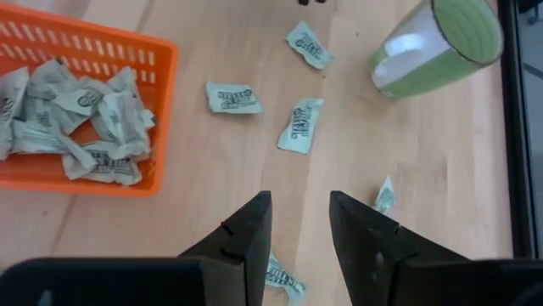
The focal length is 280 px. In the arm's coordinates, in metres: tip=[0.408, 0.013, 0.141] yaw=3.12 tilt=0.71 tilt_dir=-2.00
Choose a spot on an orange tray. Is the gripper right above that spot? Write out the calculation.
Orange tray: at (42, 36)
Going straight down, the gripper lands at: (231, 221)
Offset right in the picture: about -0.146 m
Offset up in the picture: about 0.119 m
Picture right, in the arm's axes = (cos(yaw), sin(yaw)) = (cos(3.12), sin(3.12)) = (-1.000, 0.022)
Picture up, in the arm's axes = (-sin(yaw), cos(yaw)) = (-0.022, -1.000)
Move = offset right * picture right + offset up * picture up = -0.146 * (-1.000, 0.022) + 0.119 * (-0.022, -1.000) = (0.143, -0.122) m
Goal = tip + move = (0.408, 0.013) + (0.143, -0.122) = (0.551, -0.109) m
Distance to move = sqrt(0.143^2 + (-0.122)^2) = 0.188 m
Lined up (within 0.02 m)? 0.188 >= 0.02, so no
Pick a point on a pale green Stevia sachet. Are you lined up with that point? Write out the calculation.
Pale green Stevia sachet: at (302, 39)
Going straight down, the gripper lands at: (231, 221)
Offset right in the picture: about 0.068 m
Offset up in the picture: about 0.197 m
Picture right, in the arm's axes = (cos(yaw), sin(yaw)) = (cos(3.12), sin(3.12)) = (-1.000, 0.022)
Picture up, in the arm's axes = (-sin(yaw), cos(yaw)) = (-0.022, -1.000)
Move = offset right * picture right + offset up * picture up = 0.068 * (-1.000, 0.022) + 0.197 * (-0.022, -1.000) = (-0.072, -0.196) m
Goal = tip + move = (0.408, 0.013) + (-0.072, -0.196) = (0.336, -0.183) m
Distance to move = sqrt((-0.072)^2 + (-0.196)^2) = 0.209 m
Lined up (within 0.02 m)? 0.209 >= 0.02, so no
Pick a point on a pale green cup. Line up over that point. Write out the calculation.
Pale green cup: at (444, 42)
Going straight down, the gripper lands at: (231, 221)
Offset right in the picture: about 0.158 m
Offset up in the picture: about 0.146 m
Picture right, in the arm's axes = (cos(yaw), sin(yaw)) = (cos(3.12), sin(3.12)) = (-1.000, 0.022)
Picture up, in the arm's axes = (-sin(yaw), cos(yaw)) = (-0.022, -1.000)
Move = offset right * picture right + offset up * picture up = 0.158 * (-1.000, 0.022) + 0.146 * (-0.022, -1.000) = (-0.161, -0.143) m
Goal = tip + move = (0.408, 0.013) + (-0.161, -0.143) = (0.247, -0.130) m
Distance to move = sqrt((-0.161)^2 + (-0.143)^2) = 0.215 m
Already lined up (within 0.02 m)? 0.215 >= 0.02, so no
